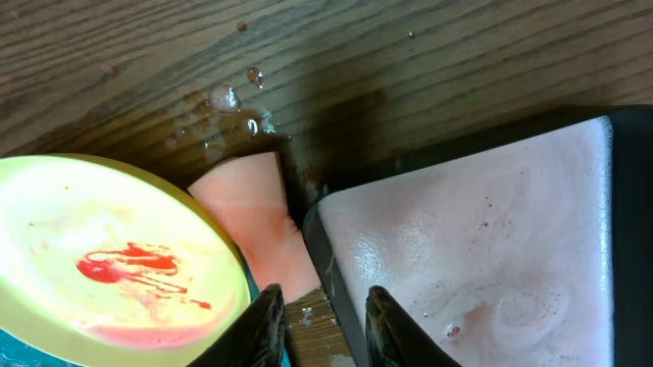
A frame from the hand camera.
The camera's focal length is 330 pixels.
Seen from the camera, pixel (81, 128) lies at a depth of 0.202 metres.
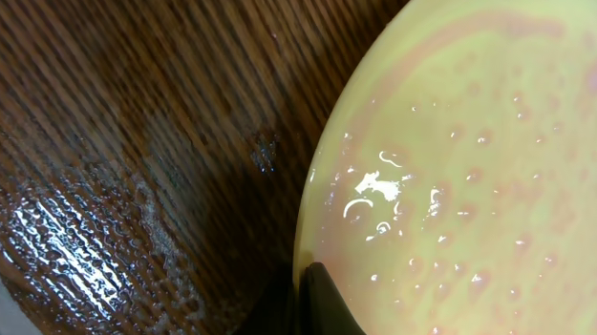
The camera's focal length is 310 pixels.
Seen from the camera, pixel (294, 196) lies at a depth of 0.096 metres.
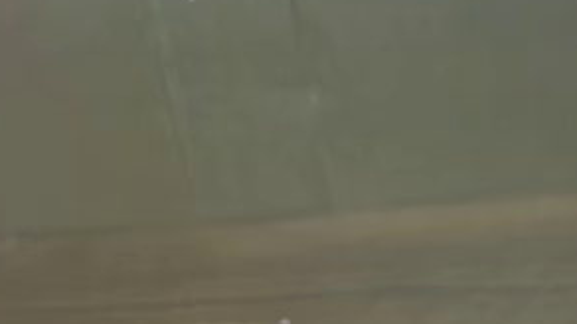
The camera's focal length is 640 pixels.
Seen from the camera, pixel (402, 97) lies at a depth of 0.607 metres.
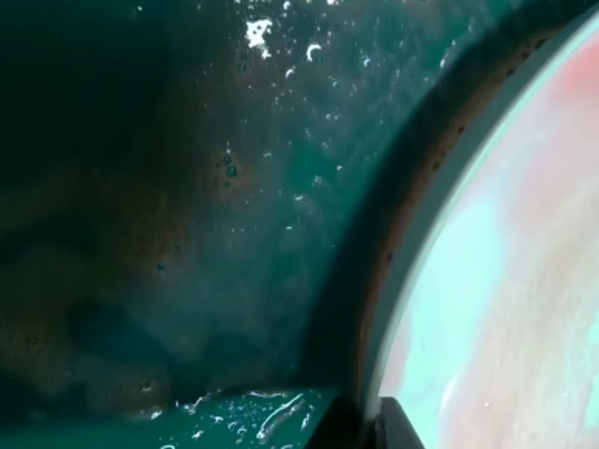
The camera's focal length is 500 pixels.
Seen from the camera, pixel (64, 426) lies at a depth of 0.090 metres.
